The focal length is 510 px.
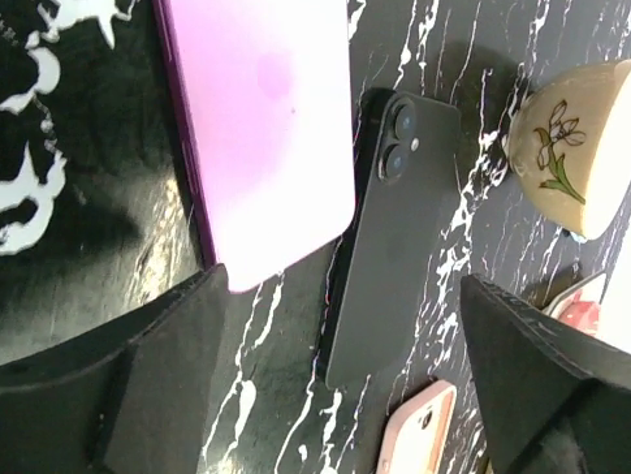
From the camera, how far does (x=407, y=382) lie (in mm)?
331

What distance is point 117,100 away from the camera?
138 millimetres

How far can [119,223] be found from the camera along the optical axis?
0.150 metres

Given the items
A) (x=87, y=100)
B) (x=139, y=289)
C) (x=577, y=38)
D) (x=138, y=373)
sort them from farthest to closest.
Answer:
(x=577, y=38), (x=139, y=289), (x=87, y=100), (x=138, y=373)

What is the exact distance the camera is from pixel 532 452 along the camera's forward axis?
0.089 m

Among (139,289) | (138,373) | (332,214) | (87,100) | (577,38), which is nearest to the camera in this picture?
(138,373)

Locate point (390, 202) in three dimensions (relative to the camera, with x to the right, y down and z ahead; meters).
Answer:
(0.036, -0.017, 0.239)

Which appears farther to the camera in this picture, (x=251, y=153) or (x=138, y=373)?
(x=251, y=153)

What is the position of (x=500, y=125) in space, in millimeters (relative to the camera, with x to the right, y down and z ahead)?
(118, -71, 313)

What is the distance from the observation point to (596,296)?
2.086ft

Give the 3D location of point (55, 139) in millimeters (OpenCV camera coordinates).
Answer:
(-65, -24, 130)

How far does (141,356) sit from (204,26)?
0.093 metres

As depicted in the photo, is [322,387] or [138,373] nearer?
[138,373]

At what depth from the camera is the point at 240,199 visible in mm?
171

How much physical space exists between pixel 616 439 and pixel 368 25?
17.7 cm

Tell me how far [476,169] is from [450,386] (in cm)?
15.7

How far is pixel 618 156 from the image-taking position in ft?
0.997

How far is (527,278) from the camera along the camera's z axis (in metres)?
0.451

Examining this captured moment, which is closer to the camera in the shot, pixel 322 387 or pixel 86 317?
pixel 86 317

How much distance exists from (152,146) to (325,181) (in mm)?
70

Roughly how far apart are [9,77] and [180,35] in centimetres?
4.2

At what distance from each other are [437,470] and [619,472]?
399mm

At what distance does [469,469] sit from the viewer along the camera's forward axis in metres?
0.502
